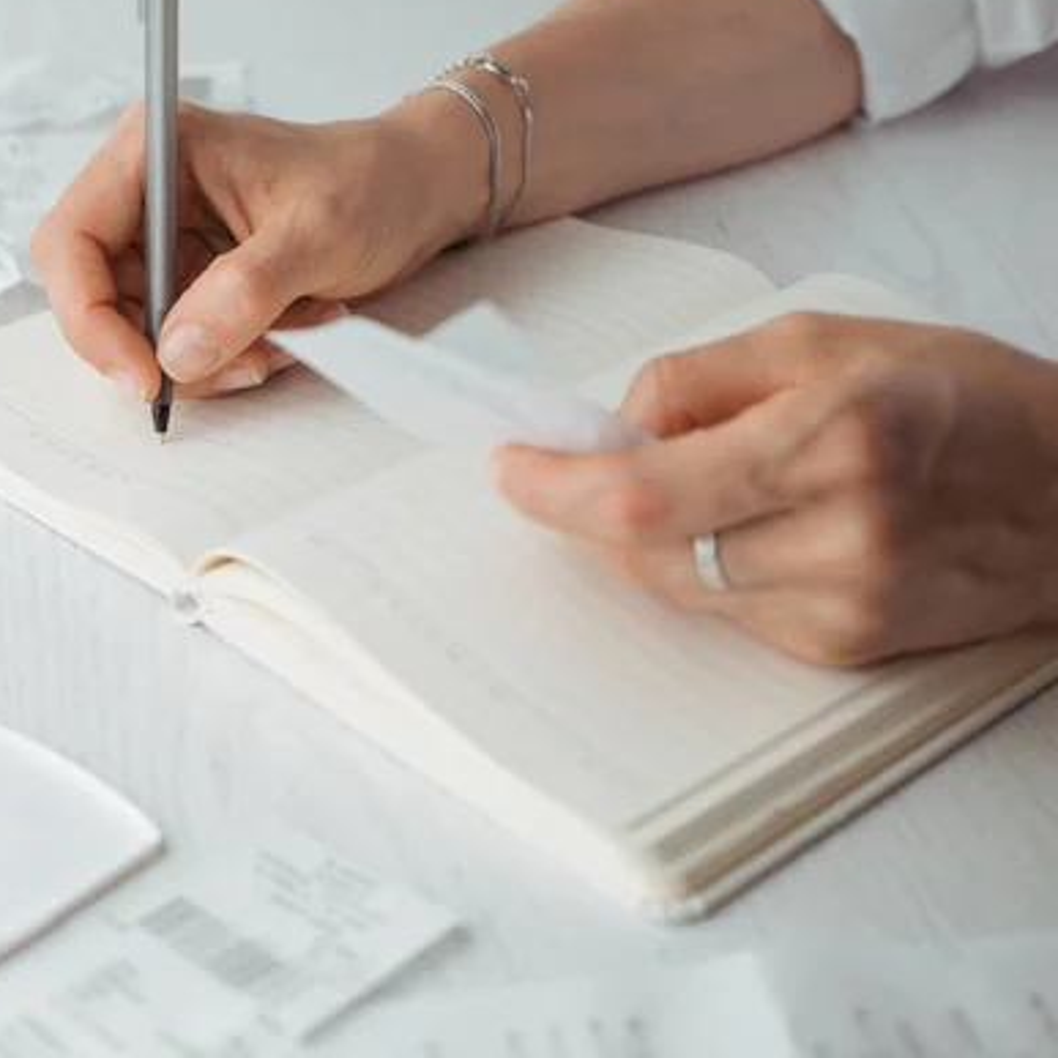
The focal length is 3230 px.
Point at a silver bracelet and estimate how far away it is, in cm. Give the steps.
Location: (496, 135)
Edges: (485, 53), (520, 200)
Size in the image = √((520 - 485)² + (200 - 53)²) = 151 px
Actual size ≈ 4.0 cm
Distance from the camera = focal length × actual size / size in the image = 3230 × 4.0 / 151 = 85.6 cm
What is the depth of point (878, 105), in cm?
89.8
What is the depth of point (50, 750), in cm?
65.9
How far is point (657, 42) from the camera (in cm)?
87.3
